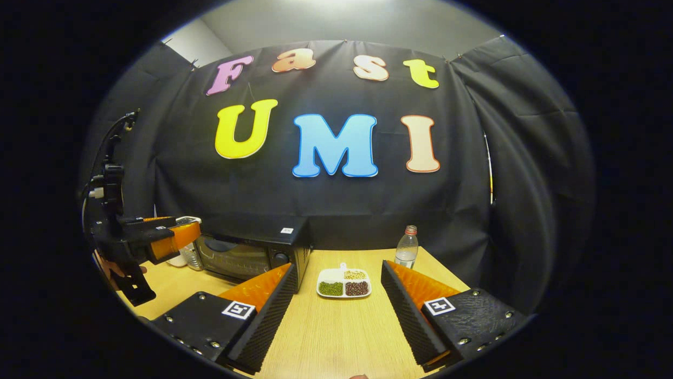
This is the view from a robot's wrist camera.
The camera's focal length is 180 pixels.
Relative to the camera, the surface at (477, 181) sits at a depth of 643 mm.
Measured from the camera, the surface at (305, 207) is 656 mm away.
The actual distance between the surface at (477, 181) and the surface at (305, 207) is close to 828 mm.
Along the camera's viewing axis, the surface at (249, 301) is 70 mm out.
The surface at (322, 184) and the surface at (423, 190) are 417 mm apart.
The image puts the surface at (324, 243) at a depth of 674 mm.
The distance between the lens and the surface at (366, 228) is 669 mm.
The depth at the surface at (322, 184) is 651 mm.
